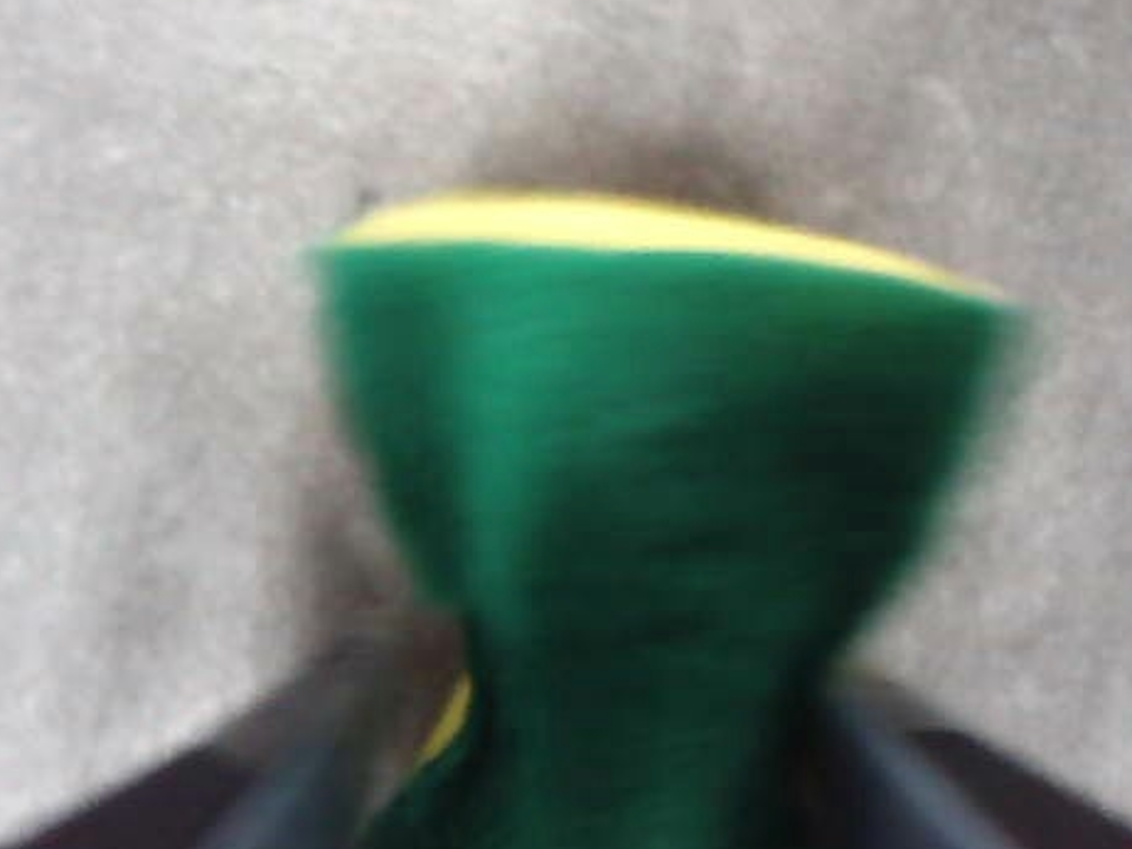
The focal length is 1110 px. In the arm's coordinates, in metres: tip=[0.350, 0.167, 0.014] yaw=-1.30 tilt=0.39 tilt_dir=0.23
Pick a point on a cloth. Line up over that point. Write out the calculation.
Cloth: pixel (658, 584)
Spot straight below the gripper: (588, 639)
Gap right in the image ~ 0.007 m
Gap up in the image ~ 0.010 m
Image right, in the arm's axes = (cos(yaw), sin(yaw)) = (cos(-1.30), sin(-1.30)) = (0.267, -0.964)
Image up, in the arm's axes = (-sin(yaw), cos(yaw)) = (0.964, 0.267)
Move = gap right * image right + gap up * image up = 0.007 * (0.267, -0.964) + 0.010 * (0.964, 0.267) = (0.012, -0.004) m
Goal = tip + move = (0.350, 0.167) + (0.012, -0.004) = (0.362, 0.163) m
Length of the move = sqrt(0.012**2 + (-0.004)**2) = 0.013 m
Lined up before moving (within 0.02 m)? 0.013 < 0.02, so yes
